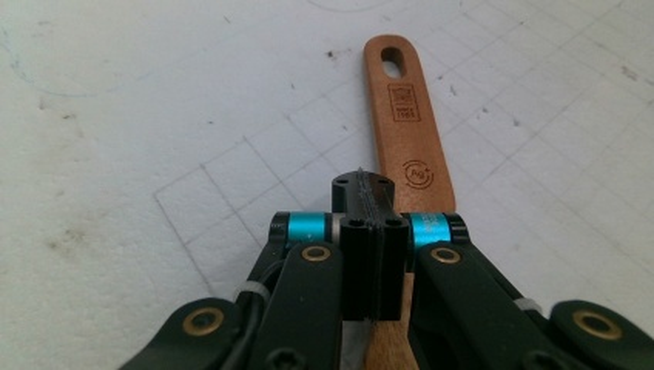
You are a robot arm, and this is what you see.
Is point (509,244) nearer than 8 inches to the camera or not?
yes

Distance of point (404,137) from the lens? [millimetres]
It's about 131 millimetres away.

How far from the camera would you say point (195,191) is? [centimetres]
I'd estimate 12 centimetres.

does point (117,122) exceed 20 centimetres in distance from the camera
no

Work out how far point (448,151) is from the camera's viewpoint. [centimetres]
Somewhere near 14 centimetres.

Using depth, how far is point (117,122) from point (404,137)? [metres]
They're about 0.12 metres apart.

